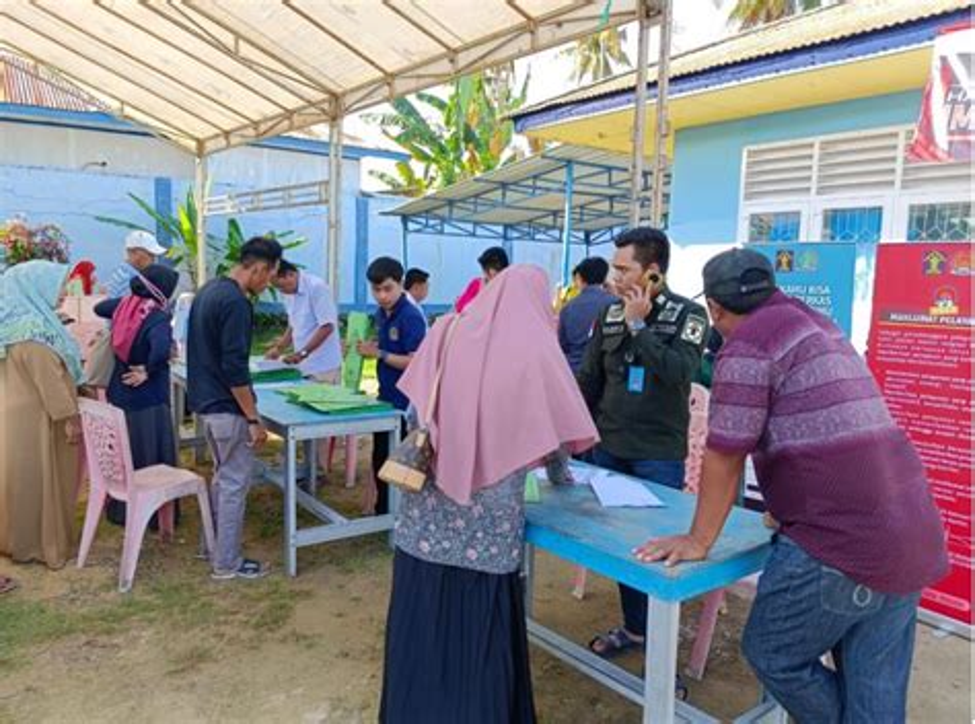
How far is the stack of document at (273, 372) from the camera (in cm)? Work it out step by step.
Opposite edges: (251, 373), (299, 370)
Actual span: about 33.2 cm
Span in pixels = sqrt((299 - 251)^2 + (373 - 370)^2) = 48 px
Focal length: about 750 px
Distance = focal length * actual span / span in pixels = 750 * 33.2 / 48 = 518.8 cm
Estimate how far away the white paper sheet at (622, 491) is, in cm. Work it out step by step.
Opposite edges: (590, 478), (663, 504)
Actual span: about 25.5 cm
Span in pixels = sqrt((663 - 590)^2 + (504 - 478)^2) = 77 px
Distance = focal length * actual span / span in pixels = 750 * 25.5 / 77 = 248.4 cm
